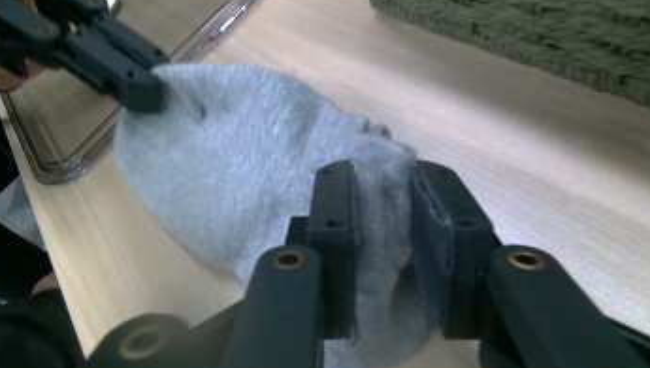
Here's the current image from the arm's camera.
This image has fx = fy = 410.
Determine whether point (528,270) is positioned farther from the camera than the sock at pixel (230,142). No
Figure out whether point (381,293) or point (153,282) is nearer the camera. Point (381,293)
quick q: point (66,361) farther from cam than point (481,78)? Yes
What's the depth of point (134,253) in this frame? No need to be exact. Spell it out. Nineteen centimetres
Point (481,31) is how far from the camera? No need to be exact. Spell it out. Fifteen centimetres
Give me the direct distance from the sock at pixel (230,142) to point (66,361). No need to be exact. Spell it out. Nineteen centimetres
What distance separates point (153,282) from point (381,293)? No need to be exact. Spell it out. Twelve centimetres
